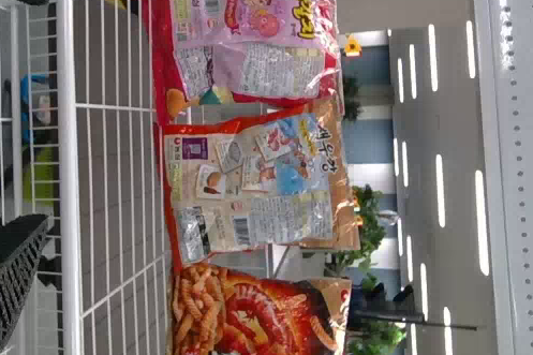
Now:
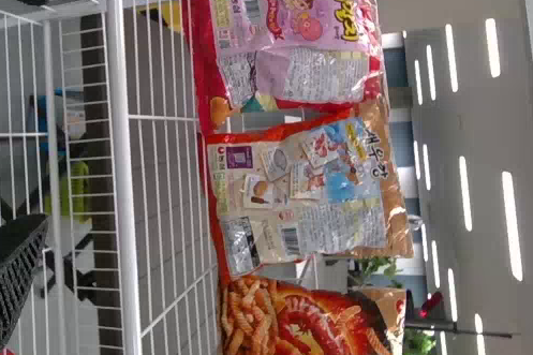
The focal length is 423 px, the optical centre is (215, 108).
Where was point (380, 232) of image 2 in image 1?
[327, 224]
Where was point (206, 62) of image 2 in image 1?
[165, 54]
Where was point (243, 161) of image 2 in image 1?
[199, 152]
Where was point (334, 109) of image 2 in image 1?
[289, 105]
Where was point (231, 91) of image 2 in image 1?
[187, 83]
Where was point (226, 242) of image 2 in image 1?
[179, 231]
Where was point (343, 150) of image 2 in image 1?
[295, 145]
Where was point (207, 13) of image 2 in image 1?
[167, 6]
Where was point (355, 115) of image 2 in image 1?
[309, 111]
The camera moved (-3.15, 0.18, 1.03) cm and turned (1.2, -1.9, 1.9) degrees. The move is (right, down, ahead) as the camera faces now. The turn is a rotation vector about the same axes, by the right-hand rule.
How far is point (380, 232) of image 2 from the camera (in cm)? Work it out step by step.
Match in image 1: (327, 224)
Lens distortion: small
With the camera's turn undone = (327, 224) rotated by (-1.2, 1.9, -1.9) degrees = (347, 231)
Parallax in x = 347 - 380 = -33 px
Pixels from centre = 347 - 215 = 132 px
Depth = (focal length · move right - pixels from centre · move ahead) / parallax = (423 · (-3.15) - 132 · 1.03) / (-33) = (-1332.45 - 135.96) / (-33) = -1468.41 / (-33) = 44.5 cm
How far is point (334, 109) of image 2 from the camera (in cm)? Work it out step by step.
Match in image 1: (289, 105)
Lens distortion: small
With the camera's turn undone = (289, 105) rotated by (-1.2, 1.9, -1.9) degrees = (304, 111)
Parallax in x = 304 - 334 = -30 px
Pixels from centre = 304 - 215 = 89 px
Depth = (focal length · move right - pixels from centre · move ahead) / parallax = (423 · (-3.15) - 89 · 1.03) / (-30) = (-1332.45 - 91.67) / (-30) = -1424.12 / (-30) = 47.5 cm
